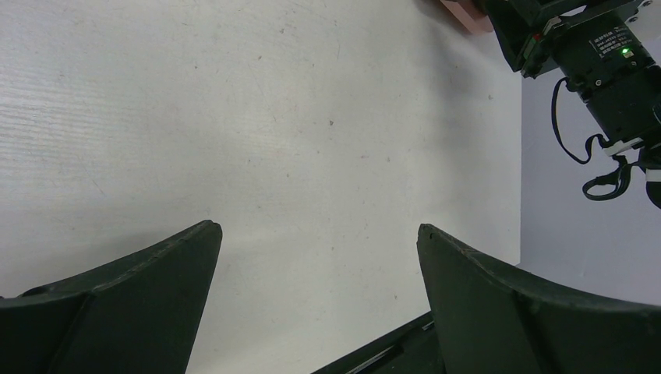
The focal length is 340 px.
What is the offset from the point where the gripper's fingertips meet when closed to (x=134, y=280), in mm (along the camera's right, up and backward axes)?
(-44, -6, 64)

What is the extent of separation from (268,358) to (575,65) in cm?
37.7

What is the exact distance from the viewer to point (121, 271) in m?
0.088

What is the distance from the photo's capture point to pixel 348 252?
32.7 cm

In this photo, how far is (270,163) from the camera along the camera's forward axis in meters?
0.261

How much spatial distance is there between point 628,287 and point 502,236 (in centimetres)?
25.0

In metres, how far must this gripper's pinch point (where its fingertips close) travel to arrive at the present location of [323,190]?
0.154

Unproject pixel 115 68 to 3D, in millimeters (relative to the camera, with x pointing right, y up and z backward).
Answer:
(-119, 68, -186)

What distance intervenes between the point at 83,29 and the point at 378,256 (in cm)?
30.2

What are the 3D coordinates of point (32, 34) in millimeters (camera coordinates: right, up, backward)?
(-143, 76, -162)

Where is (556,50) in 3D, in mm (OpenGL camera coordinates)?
(220, 137, -323)

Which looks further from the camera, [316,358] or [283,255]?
[316,358]

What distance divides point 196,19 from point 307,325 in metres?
0.249

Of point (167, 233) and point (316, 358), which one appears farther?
point (316, 358)

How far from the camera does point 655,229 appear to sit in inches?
23.29

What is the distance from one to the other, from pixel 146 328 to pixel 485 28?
557 millimetres

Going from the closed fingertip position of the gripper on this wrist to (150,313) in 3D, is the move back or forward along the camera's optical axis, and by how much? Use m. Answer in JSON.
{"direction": "back", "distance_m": 0.056}

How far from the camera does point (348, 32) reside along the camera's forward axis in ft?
1.053

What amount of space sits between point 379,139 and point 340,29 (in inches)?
4.52

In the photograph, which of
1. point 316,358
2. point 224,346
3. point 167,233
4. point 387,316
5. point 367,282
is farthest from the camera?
point 387,316

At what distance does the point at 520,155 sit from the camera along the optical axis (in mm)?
698

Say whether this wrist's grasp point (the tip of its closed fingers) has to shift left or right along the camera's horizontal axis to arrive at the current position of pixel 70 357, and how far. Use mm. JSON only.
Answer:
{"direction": "left", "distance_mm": 45}

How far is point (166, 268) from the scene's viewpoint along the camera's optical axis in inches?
3.98

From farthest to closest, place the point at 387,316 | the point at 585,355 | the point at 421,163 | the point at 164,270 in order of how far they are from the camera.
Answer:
the point at 421,163, the point at 387,316, the point at 164,270, the point at 585,355

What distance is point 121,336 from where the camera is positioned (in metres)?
0.080

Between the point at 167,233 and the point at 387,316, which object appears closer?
the point at 167,233

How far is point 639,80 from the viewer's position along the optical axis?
28.7 centimetres
